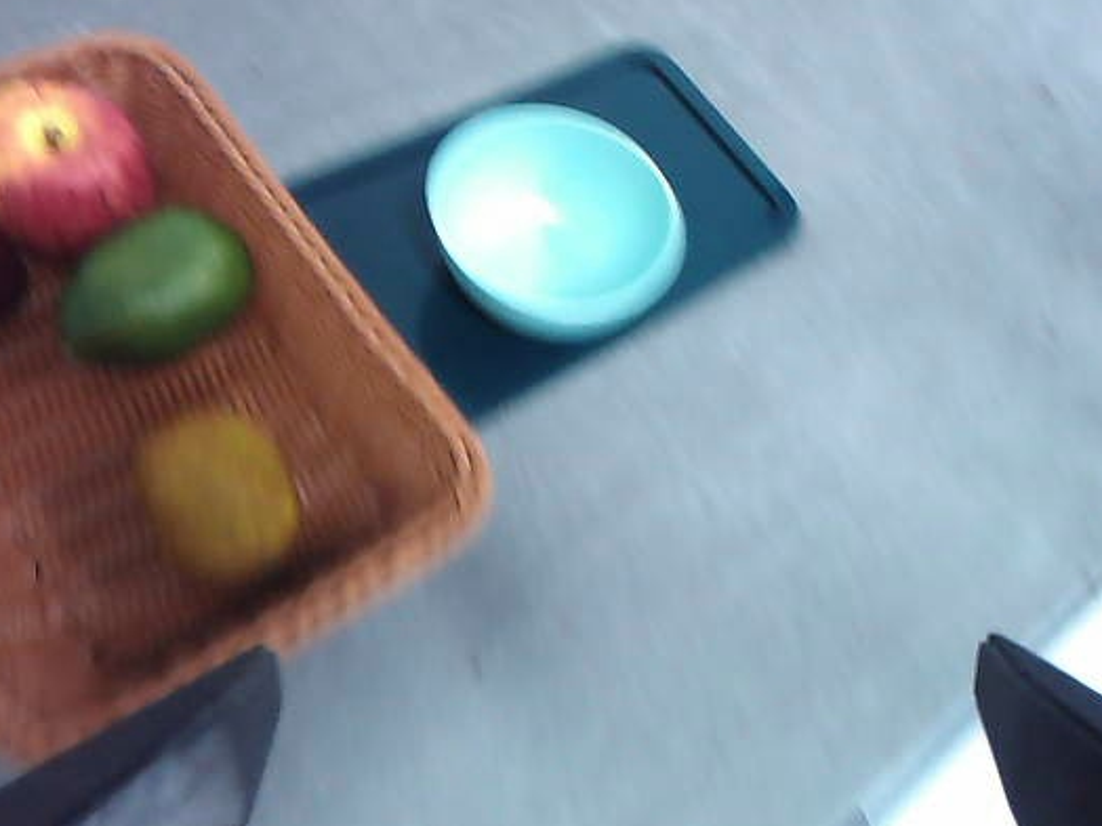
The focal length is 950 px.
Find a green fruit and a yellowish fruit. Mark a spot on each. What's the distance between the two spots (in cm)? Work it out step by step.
Green fruit: at (154, 282), depth ≈ 39.2 cm
Yellowish fruit: at (219, 494), depth ≈ 36.4 cm
Offset in the image plane ≈ 9.3 cm
Depth offset = 39.2 - 36.4 = 2.8 cm
Total distance = √(offset in the image plane² + depth offset²) = √(9.3² + 2.8²) = 9.7 cm
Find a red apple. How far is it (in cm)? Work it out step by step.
Pixel: (55, 160)
Edge pixels: (7, 86), (103, 235)
Size in pixels = √((103 - 7)² + (235 - 86)²) = 177 px
True size ≈ 6.9 cm
Depth = focal length · true size / size in pixels = 950 · 6.9 / 177 = 37.0 cm
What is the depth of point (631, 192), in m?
0.494
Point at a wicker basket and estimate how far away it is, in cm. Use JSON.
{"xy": [396, 406], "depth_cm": 40.0}
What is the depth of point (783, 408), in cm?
50.7
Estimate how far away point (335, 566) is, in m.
0.408
